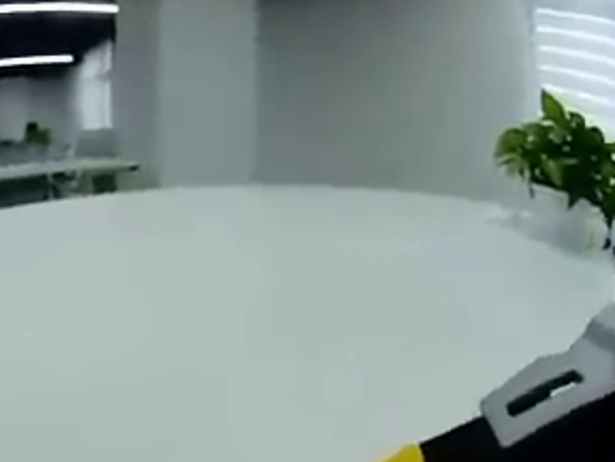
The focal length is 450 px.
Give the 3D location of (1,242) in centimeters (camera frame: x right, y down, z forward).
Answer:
(-34.3, -0.6, 43.6)

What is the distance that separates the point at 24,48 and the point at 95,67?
853 millimetres

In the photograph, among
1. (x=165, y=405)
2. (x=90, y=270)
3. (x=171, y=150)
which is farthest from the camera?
(x=171, y=150)

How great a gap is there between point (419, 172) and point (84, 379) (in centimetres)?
277.5

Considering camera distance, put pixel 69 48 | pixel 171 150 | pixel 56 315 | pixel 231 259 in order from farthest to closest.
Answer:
pixel 69 48, pixel 171 150, pixel 231 259, pixel 56 315

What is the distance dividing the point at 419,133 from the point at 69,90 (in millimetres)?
3824

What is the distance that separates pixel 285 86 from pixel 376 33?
91.5 cm

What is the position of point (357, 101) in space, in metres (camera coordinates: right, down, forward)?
(0.380, -0.901, 3.056)

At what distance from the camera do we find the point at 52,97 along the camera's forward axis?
4.388 metres

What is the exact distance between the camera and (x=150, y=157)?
2570mm

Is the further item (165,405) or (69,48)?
(69,48)

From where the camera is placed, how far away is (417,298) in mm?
368

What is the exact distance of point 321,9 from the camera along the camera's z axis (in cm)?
315.3

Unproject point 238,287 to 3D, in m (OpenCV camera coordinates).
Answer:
(-0.052, 0.043, 0.336)

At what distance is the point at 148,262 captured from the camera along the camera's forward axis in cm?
38.4

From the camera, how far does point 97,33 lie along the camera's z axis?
15.036 feet

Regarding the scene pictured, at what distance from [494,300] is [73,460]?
1.242ft

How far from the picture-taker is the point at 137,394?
0.584 ft

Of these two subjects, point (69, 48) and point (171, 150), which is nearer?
point (171, 150)

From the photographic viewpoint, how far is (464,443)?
111mm

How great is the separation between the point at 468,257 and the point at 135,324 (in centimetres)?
45.5

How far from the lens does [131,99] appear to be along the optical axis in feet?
8.732

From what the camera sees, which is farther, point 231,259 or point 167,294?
point 231,259
